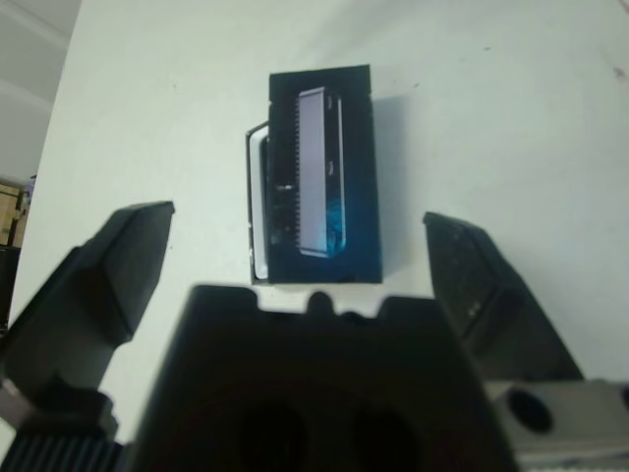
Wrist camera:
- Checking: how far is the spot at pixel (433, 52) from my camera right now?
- roughly 157 mm
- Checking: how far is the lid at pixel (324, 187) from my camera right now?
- roughly 140 mm
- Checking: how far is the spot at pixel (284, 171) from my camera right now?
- roughly 148 mm
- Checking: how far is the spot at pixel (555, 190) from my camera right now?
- roughly 117 mm
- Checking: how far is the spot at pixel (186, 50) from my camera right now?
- roughly 310 mm
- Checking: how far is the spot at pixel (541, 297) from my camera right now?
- roughly 113 mm
